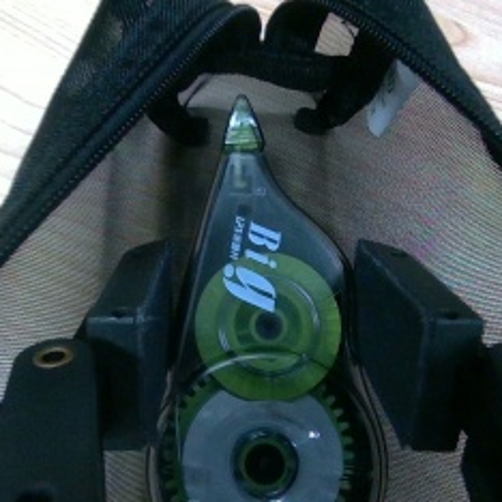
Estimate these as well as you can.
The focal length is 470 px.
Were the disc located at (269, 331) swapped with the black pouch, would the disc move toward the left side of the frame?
no
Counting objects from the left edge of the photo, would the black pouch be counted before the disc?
no
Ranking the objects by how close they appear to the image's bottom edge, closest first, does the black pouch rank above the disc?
no
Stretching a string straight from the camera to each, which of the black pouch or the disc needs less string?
the disc
